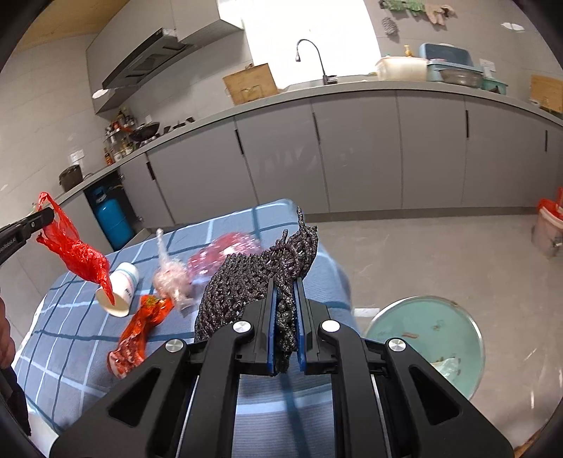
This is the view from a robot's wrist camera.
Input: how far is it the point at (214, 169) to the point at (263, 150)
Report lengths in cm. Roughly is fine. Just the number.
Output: 36
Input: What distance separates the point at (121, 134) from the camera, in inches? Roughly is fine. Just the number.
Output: 69
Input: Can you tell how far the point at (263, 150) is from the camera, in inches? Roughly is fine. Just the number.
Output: 44
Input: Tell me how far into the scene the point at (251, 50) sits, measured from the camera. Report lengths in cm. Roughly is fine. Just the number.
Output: 123
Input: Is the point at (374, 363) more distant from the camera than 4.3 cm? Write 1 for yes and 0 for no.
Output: 1
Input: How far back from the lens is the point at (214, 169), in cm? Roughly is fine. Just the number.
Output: 127
